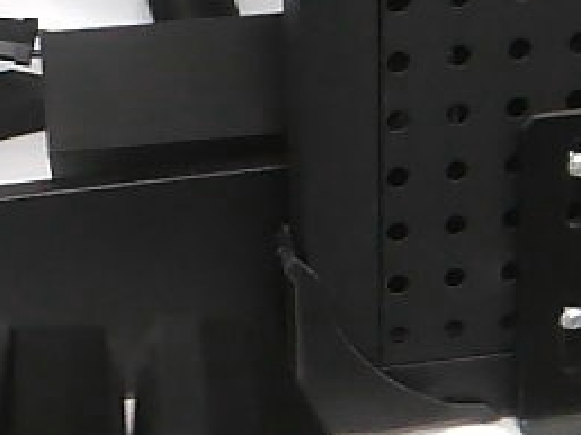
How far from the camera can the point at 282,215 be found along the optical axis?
1.102 feet

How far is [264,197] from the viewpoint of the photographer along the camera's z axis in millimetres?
333

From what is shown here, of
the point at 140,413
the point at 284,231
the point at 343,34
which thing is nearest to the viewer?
the point at 140,413

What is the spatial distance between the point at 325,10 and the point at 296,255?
0.072 m

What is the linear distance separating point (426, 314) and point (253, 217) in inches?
2.21

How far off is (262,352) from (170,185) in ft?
0.738

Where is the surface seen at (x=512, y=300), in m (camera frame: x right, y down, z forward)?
(0.061, 0.023, 0.329)

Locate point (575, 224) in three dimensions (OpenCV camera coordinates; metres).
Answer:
(0.077, 0.001, 0.321)

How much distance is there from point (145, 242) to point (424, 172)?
0.280 ft

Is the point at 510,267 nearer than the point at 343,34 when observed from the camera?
No

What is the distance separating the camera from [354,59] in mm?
290

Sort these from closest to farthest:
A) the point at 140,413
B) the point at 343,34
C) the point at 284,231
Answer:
1. the point at 140,413
2. the point at 343,34
3. the point at 284,231

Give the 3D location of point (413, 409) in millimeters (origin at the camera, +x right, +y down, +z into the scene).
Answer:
(34, 54, 335)

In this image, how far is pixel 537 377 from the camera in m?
0.336

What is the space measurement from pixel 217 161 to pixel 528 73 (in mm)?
91

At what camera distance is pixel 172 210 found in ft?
1.084

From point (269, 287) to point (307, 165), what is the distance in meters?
0.058

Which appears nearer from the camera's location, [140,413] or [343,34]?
[140,413]

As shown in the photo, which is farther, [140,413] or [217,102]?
[217,102]

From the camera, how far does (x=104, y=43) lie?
338 mm

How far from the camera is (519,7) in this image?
29.4 centimetres

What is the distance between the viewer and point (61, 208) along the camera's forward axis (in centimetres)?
32.4

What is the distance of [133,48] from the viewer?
0.338 metres
